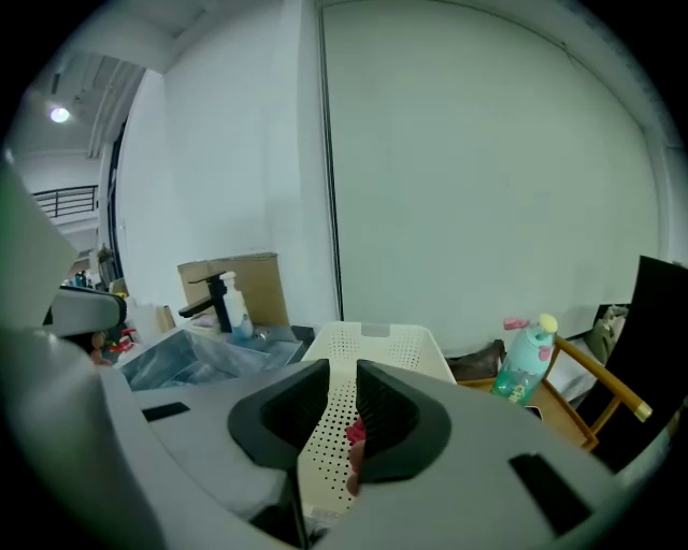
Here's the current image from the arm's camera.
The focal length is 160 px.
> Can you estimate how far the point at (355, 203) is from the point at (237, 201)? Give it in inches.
It's about 15.5 inches.
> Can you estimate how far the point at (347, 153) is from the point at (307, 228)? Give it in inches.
It's about 13.4 inches.
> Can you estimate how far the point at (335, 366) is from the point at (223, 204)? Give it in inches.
It's about 24.6 inches.
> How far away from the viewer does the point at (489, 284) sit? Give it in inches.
Around 19.9 inches.
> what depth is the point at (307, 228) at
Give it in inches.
Its depth is about 15.9 inches.
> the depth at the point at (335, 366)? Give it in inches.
16.0 inches.
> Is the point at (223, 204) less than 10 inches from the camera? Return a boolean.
false
